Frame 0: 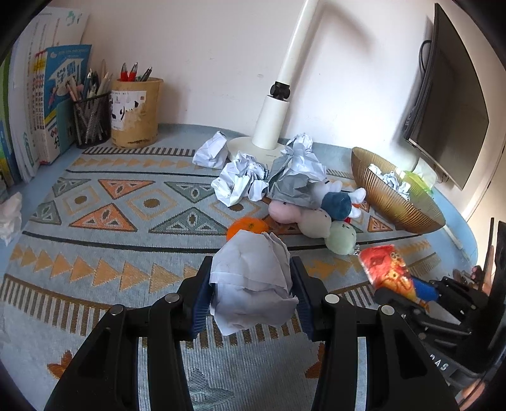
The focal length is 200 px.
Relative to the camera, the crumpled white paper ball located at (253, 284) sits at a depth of 8.3 cm.
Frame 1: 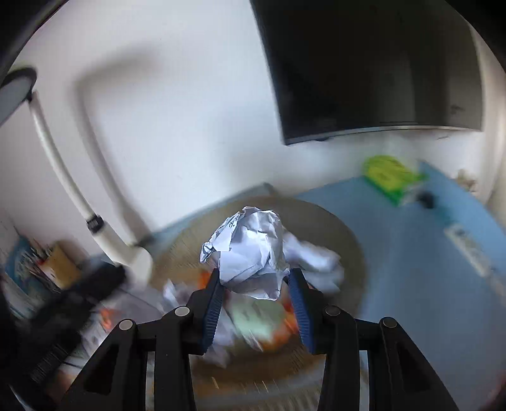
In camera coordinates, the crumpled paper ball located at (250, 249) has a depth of 11.0 cm.
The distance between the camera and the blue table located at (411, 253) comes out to 22.9 cm.
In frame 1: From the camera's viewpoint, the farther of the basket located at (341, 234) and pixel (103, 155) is pixel (103, 155).
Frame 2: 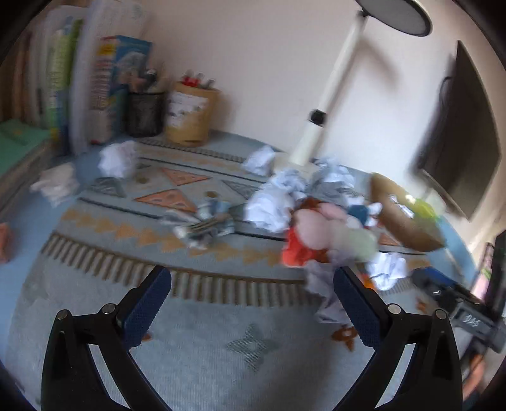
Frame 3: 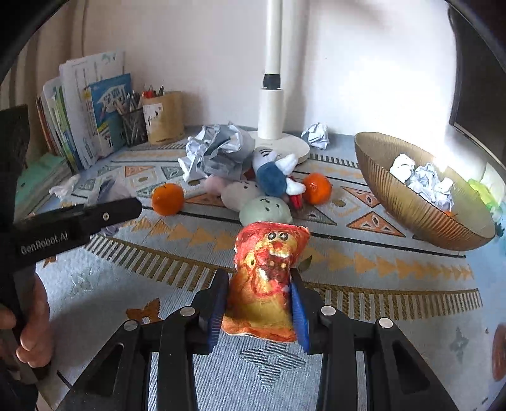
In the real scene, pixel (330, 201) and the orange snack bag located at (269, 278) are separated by 17.3 cm, point to point.
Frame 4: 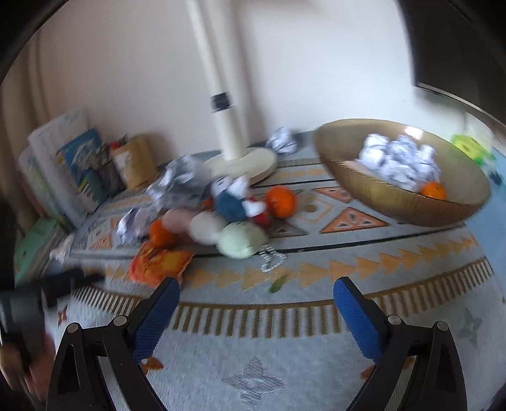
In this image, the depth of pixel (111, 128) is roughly 38.6 cm.
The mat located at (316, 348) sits 11.6 cm from the camera.
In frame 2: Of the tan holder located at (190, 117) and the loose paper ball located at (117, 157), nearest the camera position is the loose paper ball.
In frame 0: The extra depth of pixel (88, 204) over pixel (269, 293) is 8.4 cm.
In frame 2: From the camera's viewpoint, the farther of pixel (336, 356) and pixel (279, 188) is pixel (279, 188).
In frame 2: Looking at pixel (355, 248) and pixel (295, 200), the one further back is pixel (295, 200).
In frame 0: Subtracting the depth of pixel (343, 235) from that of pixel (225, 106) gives 16.3 cm.
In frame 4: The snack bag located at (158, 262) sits 18.1 cm from the camera.
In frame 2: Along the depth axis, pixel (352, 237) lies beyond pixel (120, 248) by 4.7 cm.
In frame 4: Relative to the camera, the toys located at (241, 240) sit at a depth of 17.5 cm.
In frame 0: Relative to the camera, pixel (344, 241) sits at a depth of 19.5 cm.
